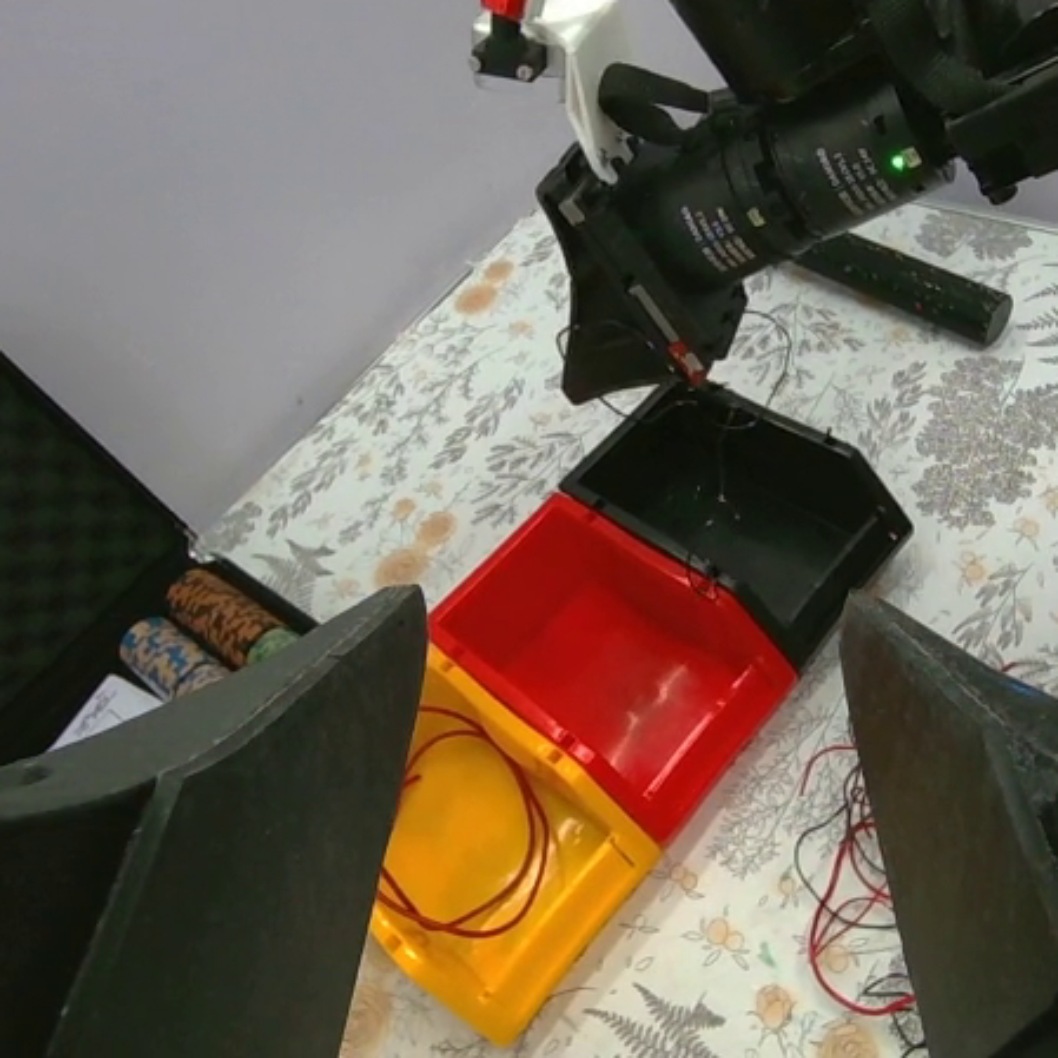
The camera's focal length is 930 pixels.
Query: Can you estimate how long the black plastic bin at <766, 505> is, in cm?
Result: 18 cm
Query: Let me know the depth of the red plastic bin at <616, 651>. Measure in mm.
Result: 587 mm
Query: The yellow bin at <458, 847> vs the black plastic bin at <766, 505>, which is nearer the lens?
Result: the yellow bin
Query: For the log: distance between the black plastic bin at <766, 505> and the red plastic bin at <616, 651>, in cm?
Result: 14 cm
